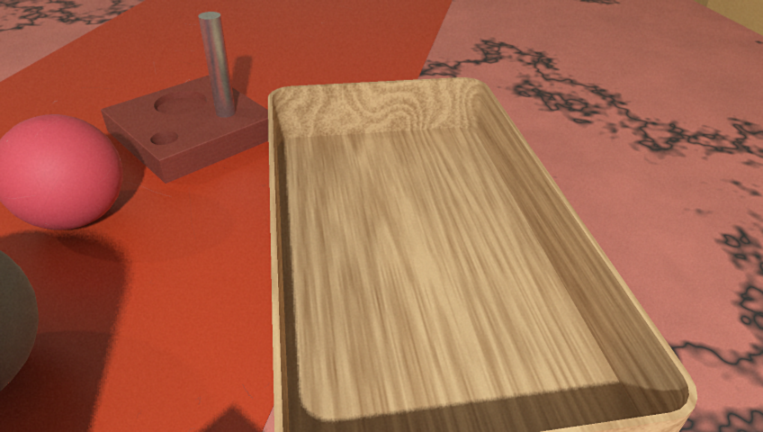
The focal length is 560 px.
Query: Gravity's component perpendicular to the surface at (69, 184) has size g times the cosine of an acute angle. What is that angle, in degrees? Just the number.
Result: 74
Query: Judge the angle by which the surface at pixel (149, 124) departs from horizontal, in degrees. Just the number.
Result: 0
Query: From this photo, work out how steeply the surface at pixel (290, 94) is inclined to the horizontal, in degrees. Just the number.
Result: 90
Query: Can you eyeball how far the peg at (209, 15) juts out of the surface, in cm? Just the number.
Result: 6
